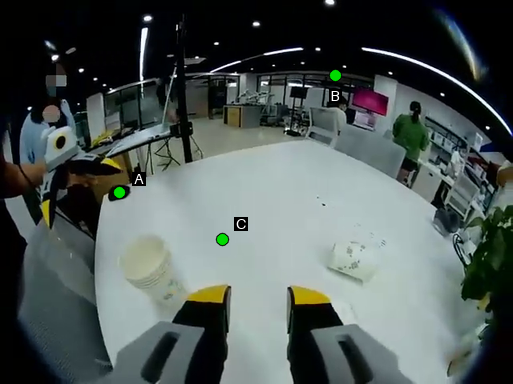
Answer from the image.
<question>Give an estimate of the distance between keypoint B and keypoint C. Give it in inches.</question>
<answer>240.7 inches.</answer>
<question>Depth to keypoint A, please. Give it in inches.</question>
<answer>17.0 inches.</answer>
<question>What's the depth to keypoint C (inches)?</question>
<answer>13.1 inches.</answer>
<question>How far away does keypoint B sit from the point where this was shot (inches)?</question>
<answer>149.1 inches.</answer>
